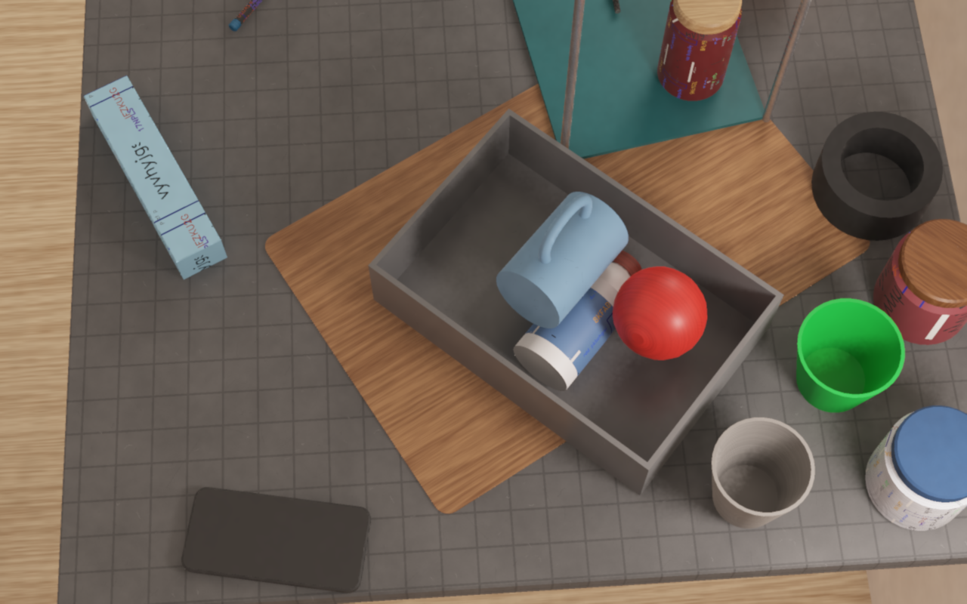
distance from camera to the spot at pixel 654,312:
1.3 meters
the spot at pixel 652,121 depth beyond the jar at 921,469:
0.2 meters
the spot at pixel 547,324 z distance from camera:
1.3 meters
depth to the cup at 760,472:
1.3 meters
